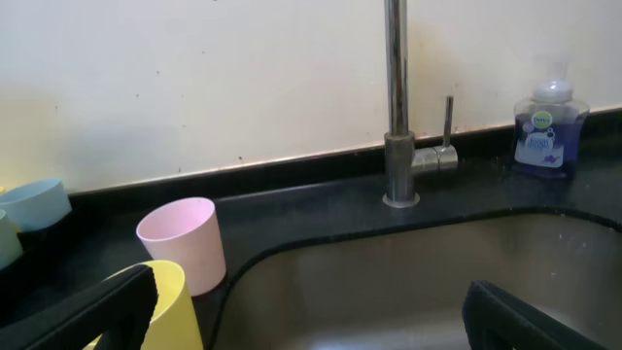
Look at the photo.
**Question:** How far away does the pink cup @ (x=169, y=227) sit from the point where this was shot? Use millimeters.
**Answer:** 341mm

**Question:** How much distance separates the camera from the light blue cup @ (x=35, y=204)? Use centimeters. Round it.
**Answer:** 43cm

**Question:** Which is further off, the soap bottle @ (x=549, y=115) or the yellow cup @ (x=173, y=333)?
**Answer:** the soap bottle

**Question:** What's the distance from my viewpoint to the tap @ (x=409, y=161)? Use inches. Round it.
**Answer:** 16in

